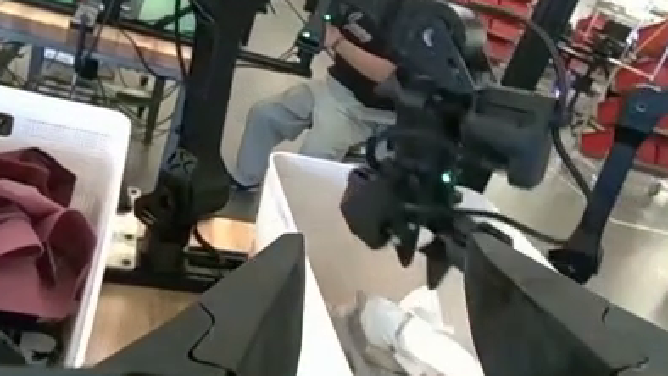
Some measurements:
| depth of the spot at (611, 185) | 32.2 in |
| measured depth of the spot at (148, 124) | 104.9 in |
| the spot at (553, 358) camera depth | 2.9 in |
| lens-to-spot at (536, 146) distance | 16.2 in |
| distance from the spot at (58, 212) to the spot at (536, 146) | 15.5 in |
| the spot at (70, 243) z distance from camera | 18.7 in |
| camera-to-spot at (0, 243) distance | 16.4 in |
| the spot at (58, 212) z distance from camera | 18.3 in |
